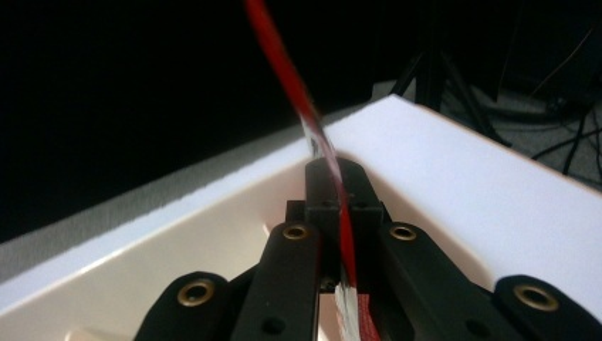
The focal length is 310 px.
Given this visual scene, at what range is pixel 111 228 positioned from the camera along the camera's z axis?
125.5 centimetres

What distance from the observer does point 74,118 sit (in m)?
0.899

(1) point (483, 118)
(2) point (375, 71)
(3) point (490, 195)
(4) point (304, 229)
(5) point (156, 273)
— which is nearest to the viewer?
(4) point (304, 229)

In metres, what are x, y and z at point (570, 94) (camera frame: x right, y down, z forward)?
(0.991, -0.277, 1.126)

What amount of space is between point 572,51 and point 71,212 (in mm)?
1762

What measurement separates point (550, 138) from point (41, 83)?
1662mm

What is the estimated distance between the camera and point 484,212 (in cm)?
25.4

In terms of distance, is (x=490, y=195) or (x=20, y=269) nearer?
(x=490, y=195)

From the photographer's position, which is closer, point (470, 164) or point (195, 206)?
point (470, 164)

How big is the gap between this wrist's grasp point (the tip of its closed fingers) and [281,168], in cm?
9.4

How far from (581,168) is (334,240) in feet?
4.334

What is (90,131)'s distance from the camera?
0.938 m

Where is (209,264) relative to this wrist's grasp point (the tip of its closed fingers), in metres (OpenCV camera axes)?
(-0.070, 0.058, 0.096)

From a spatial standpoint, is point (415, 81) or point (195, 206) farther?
point (415, 81)

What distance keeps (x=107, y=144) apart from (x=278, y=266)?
111.6 cm

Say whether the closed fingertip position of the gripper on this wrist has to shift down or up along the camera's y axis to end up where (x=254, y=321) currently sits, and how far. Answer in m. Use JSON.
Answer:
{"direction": "down", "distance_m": 0.017}

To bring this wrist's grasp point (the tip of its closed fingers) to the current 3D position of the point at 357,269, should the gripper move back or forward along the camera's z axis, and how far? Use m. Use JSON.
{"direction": "back", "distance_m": 0.033}

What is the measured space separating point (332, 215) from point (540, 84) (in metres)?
1.384

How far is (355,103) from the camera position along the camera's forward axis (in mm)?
1322

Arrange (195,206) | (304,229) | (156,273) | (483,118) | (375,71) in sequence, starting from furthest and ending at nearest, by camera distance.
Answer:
1. (375,71)
2. (483,118)
3. (195,206)
4. (156,273)
5. (304,229)

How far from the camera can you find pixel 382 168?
317mm

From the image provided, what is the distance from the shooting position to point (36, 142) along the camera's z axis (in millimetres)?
893

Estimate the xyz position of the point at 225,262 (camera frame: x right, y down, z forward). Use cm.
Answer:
(-5.2, 6.4, 21.4)

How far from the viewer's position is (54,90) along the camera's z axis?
0.835m

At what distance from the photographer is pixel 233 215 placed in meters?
0.199

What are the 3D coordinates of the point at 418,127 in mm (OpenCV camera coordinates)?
(136, -49, 355)

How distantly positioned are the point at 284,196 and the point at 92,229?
1.383m
